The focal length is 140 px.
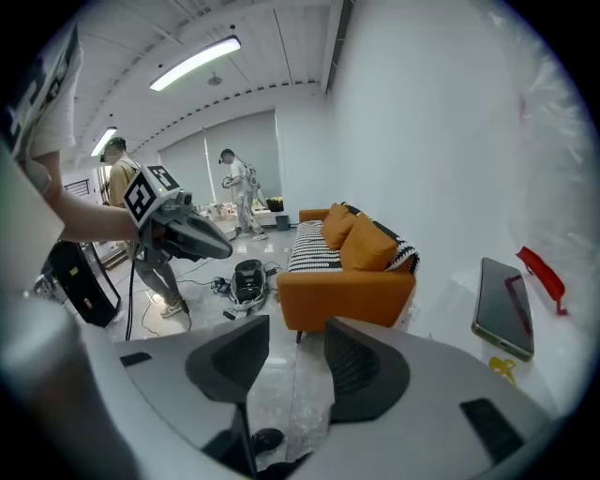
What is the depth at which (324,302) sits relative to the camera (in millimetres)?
657

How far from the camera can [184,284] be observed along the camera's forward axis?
1434mm

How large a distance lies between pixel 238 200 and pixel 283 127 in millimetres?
1595

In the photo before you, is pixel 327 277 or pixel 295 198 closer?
pixel 327 277

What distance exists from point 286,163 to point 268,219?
1.17m

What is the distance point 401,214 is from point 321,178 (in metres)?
2.05

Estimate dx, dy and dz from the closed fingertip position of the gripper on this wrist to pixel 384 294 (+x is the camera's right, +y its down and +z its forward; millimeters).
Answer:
(437, 194, 509)

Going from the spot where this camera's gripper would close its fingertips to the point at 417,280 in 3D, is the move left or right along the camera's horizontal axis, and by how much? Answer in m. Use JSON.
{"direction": "right", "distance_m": 0.594}

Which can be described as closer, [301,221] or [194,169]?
[301,221]

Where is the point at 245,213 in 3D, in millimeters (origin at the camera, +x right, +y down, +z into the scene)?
(-1016, -609, 2601)

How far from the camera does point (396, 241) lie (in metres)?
0.69

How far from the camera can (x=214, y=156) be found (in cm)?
251.6

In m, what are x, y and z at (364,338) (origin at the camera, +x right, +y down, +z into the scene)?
(0.037, 0.052, 0.066)

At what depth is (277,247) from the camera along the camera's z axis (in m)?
2.22

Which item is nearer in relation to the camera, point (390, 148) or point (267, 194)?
point (390, 148)

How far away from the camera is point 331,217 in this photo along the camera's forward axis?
1.62 metres

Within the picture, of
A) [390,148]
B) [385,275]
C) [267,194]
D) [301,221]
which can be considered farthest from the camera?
[267,194]

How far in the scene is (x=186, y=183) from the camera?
277.2cm

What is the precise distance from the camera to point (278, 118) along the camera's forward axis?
208.5 centimetres

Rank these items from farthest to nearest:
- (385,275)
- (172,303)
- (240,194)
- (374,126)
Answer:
(240,194)
(172,303)
(374,126)
(385,275)

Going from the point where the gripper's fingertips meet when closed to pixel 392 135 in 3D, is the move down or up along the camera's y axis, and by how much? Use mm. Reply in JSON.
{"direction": "up", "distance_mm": 738}

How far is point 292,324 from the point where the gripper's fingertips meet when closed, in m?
0.79

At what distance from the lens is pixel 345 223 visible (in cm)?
119.0

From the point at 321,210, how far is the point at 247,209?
1442 millimetres

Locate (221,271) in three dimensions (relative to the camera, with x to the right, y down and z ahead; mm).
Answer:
(-975, 340, 1674)

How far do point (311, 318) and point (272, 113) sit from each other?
3.29 m

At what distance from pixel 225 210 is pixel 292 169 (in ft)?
5.80
